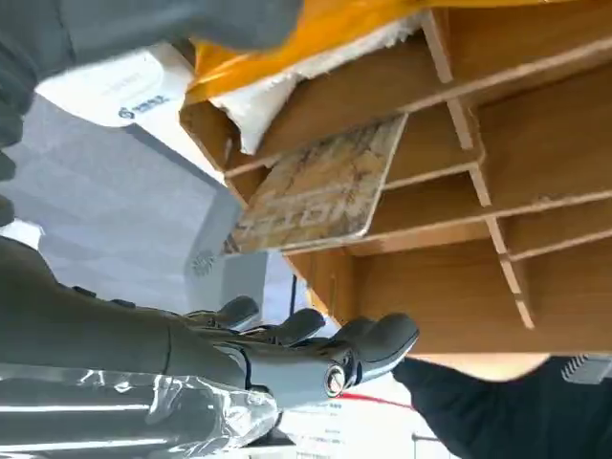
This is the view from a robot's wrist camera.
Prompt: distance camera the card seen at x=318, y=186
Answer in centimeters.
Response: 13.5 cm

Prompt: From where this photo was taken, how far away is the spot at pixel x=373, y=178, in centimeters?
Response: 12.3 cm

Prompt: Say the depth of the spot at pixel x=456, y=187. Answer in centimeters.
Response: 17.4 cm

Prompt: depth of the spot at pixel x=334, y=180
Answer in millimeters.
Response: 134 mm

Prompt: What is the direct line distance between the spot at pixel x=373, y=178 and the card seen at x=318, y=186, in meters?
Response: 0.020 m

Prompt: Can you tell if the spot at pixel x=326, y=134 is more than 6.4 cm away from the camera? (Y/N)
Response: Y

